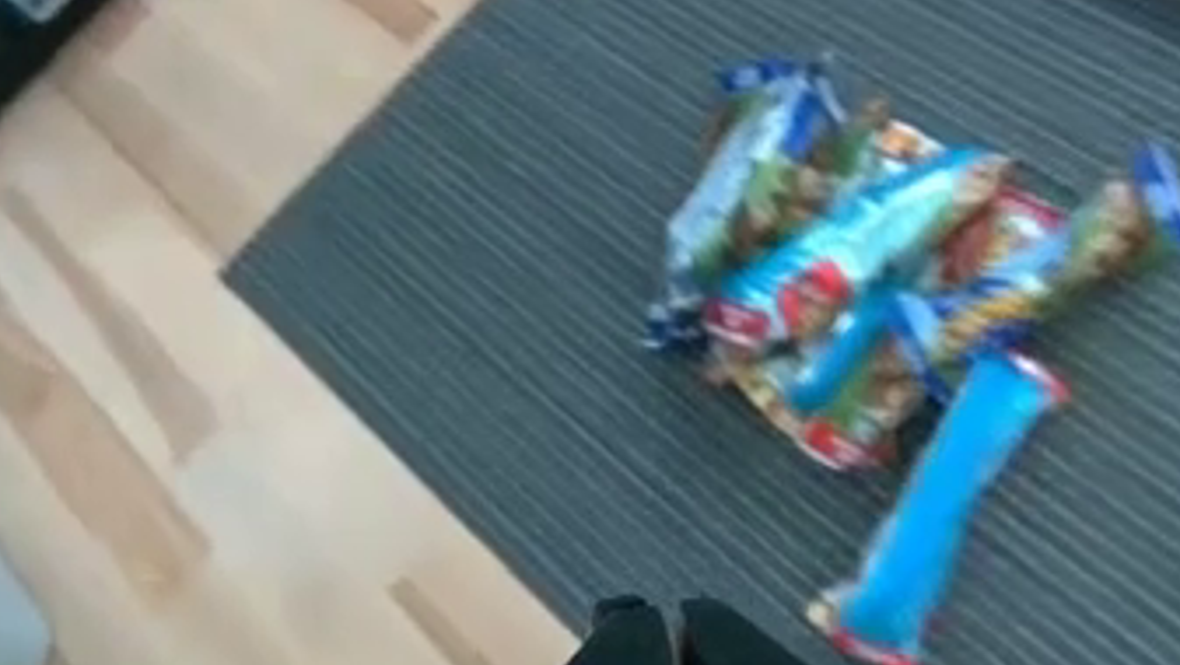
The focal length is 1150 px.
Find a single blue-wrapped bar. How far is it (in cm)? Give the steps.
Position in the image: (943, 498)
Edge pixels: (852, 654), (1046, 367)
Apparent size = sqrt((1046 - 852)**2 + (654 - 367)**2) = 346 px
Physical size ~ 12.4 cm
Depth = focal length * physical size / apparent size = 1150 * 12.4 / 346 = 41.2 cm
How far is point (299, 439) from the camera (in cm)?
52.6
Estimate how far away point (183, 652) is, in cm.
50.8
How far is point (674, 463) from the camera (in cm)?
46.3
